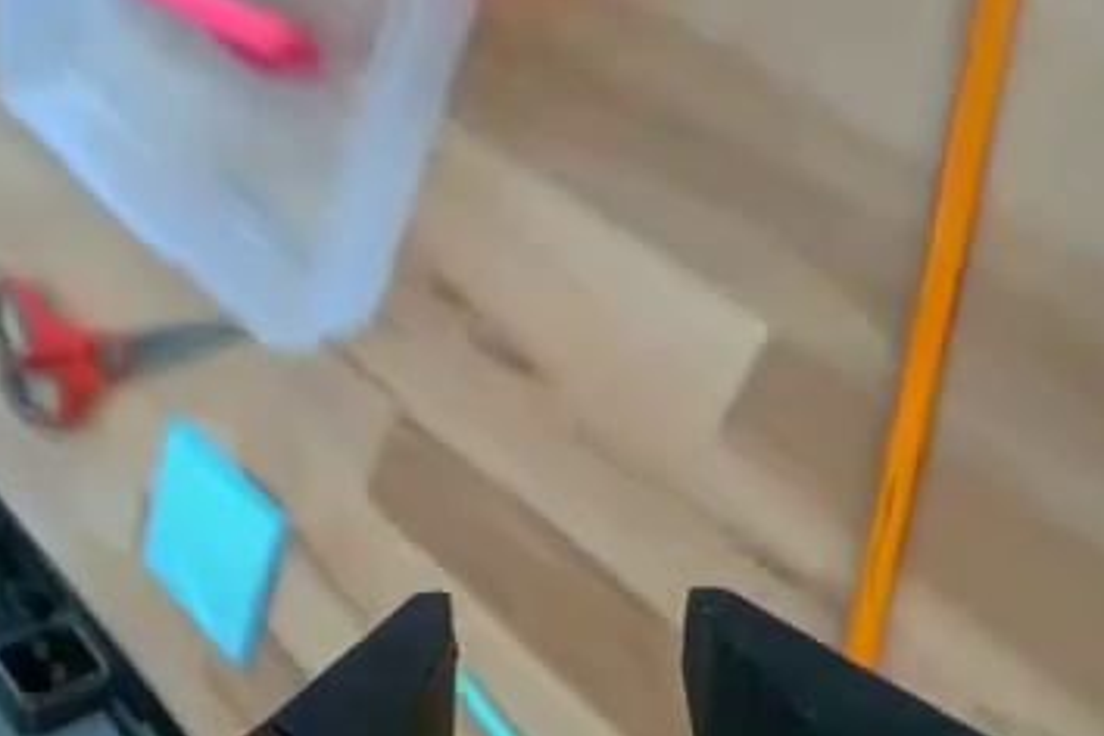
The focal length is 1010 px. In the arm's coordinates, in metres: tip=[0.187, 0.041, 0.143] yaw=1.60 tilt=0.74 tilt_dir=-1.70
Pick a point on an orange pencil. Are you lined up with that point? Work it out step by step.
Orange pencil: pixel (930, 363)
Where the gripper would land if lowered straight down: (1014, 414)
Offset right in the picture ≈ -0.018 m
Offset up in the picture ≈ 0.010 m
Picture right, in the arm's axes = (cos(yaw), sin(yaw)) = (cos(1.60), sin(1.60)) = (-0.029, 1.000)
Picture up, in the arm's axes = (-sin(yaw), cos(yaw)) = (-1.000, -0.029)
Move = offset right · picture right + offset up · picture up = -0.018 · (-0.029, 1.000) + 0.010 · (-1.000, -0.029) = (-0.009, -0.018) m
New position = tip + move = (0.187, 0.041) + (-0.009, -0.018) = (0.178, 0.023) m
Length of the move = √((-0.009)² + (-0.018)²) = 0.02012 m
Lined up (within 0.02 m)? 0.02012 ≥ 0.02, so no
